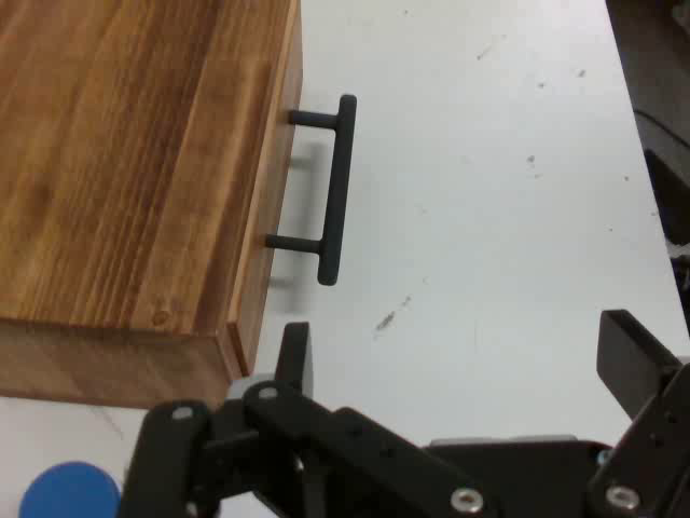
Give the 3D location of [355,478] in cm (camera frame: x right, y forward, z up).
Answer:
(0.2, 10.6, -3.6)

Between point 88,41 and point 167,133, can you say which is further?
point 88,41

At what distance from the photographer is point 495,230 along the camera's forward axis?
1.841 ft

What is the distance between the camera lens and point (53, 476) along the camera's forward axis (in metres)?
0.38

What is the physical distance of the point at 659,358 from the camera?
0.15m

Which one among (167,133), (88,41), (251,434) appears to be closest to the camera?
(251,434)

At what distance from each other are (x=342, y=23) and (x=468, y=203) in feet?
0.85

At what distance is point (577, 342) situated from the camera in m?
0.51

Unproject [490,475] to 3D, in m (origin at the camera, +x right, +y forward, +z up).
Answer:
(0.024, 0.109, -0.036)

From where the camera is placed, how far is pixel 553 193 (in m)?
0.58

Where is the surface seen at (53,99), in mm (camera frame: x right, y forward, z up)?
(-195, 440, 106)

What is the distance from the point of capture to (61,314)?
14.14 inches

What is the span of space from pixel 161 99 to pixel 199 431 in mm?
365

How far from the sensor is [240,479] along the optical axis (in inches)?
5.12

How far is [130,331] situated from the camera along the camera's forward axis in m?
0.36

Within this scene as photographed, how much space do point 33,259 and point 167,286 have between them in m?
0.08

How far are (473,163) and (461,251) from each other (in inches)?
3.88

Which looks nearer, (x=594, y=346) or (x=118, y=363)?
(x=118, y=363)

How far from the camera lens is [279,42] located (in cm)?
48.6

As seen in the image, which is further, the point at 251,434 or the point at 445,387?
the point at 445,387

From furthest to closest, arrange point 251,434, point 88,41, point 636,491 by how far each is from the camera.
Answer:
point 88,41 → point 251,434 → point 636,491

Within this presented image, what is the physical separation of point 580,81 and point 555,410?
354 millimetres

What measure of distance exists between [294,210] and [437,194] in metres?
0.13
